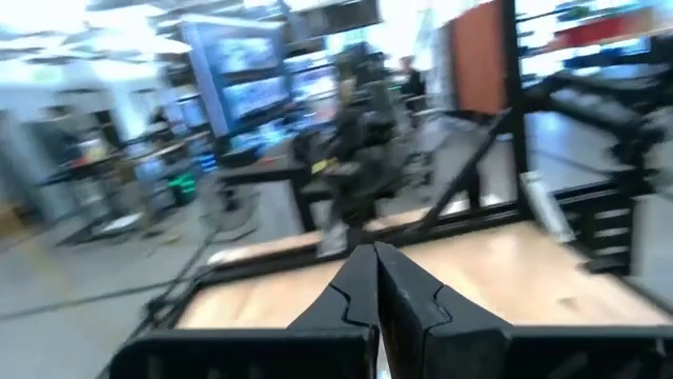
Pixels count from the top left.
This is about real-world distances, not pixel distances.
### distance the point at [402, 328] and the point at [527, 302]
I'd say 0.51 meters.

### please estimate depth for the point at [16, 245]
4.77 meters from the camera.

### What's the distance to the point at [47, 214] from the camera position?
The depth is 4.82 meters.

### In this photo, does the point at [527, 302] lie less than 0.6 meters from the point the shot was taken from? Return a boolean.
True

### When you look at this photo, can you tell me which of the two, the point at [402, 328] or the point at [116, 172], is positioned farther away from the camera that took it?
Probably the point at [116, 172].

### How far from the camera would you say the point at [77, 86] is?
About 4.39 meters.

### How far away from the viewer does the point at [168, 114] sit?
4.90 meters.

